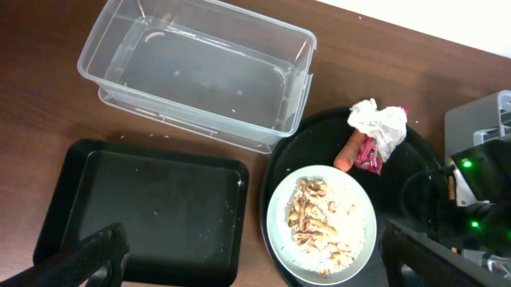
> How far must I translate sideways so my jaws align with the bowl at pixel (338, 178)?
right 142 mm
> How far in front of the end effector tip, along its axis, is the bowl at pixel (338, 178)?
306 mm
